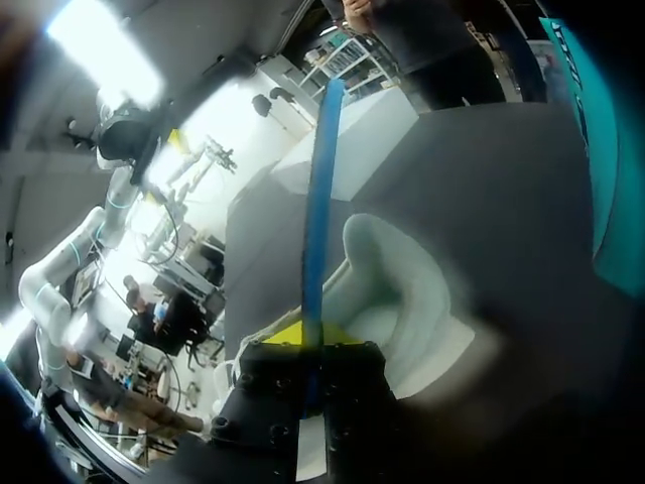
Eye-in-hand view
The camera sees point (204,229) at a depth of 4.16m.
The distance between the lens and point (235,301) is 0.48m.
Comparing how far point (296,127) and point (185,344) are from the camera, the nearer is point (185,344).
